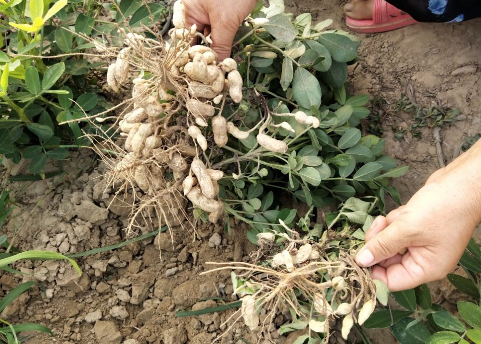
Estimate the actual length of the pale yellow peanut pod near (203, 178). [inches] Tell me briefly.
Estimated 1.6 in.
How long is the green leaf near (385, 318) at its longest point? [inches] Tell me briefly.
Somewhere around 1.9 in.
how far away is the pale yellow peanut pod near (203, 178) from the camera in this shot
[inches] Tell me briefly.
Maybe 19.7 in.
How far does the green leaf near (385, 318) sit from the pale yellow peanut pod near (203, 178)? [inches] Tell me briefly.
About 8.4 in.
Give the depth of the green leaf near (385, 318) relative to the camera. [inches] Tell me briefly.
Maybe 20.2 in.
